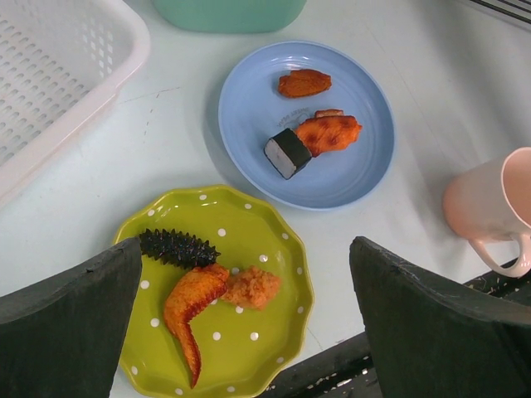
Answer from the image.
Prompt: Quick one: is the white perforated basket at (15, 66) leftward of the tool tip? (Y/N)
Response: Y.

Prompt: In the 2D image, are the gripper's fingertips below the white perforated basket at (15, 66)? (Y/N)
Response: Y.

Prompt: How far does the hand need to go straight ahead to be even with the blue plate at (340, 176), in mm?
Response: 194mm.

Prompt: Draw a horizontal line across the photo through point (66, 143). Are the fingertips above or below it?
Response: Below.

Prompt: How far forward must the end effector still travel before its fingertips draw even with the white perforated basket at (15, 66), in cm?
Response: 25.0cm.

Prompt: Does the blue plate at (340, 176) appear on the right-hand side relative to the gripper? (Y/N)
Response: Y.

